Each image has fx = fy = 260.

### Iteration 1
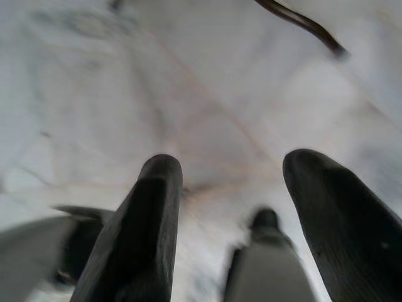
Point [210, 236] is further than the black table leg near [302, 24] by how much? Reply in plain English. Taking the black table leg near [302, 24] as the reference, point [210, 236] is farther away by 0.116m.
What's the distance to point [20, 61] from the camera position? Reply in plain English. The distance from the camera to point [20, 61] is 0.842m.
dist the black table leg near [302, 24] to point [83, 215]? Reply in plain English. The straight-line distance between the black table leg near [302, 24] and point [83, 215] is 0.539m.
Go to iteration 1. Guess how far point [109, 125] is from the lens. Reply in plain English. Point [109, 125] appears at a camera distance of 0.765m.
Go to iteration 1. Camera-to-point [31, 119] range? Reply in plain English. Seen from the camera, point [31, 119] lies at a depth of 0.818m.

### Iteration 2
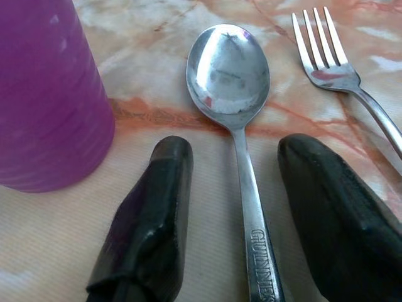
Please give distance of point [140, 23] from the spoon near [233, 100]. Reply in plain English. Going straight from point [140, 23] to the spoon near [233, 100] covers 0.099m.
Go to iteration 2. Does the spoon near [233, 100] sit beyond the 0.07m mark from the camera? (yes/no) Yes.
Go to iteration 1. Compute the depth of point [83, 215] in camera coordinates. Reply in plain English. The camera is separated from point [83, 215] by 0.349m.
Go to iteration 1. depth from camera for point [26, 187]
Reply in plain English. The camera is separated from point [26, 187] by 0.805m.
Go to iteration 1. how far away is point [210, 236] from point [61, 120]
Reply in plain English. In the real scene, point [61, 120] and point [210, 236] are separated by 0.573m, point to point.
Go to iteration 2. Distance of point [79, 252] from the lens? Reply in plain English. Looking through the camera, point [79, 252] is about 0.089m away.
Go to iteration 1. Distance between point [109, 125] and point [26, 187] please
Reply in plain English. Measured point to point, point [109, 125] and point [26, 187] are 0.338m apart.
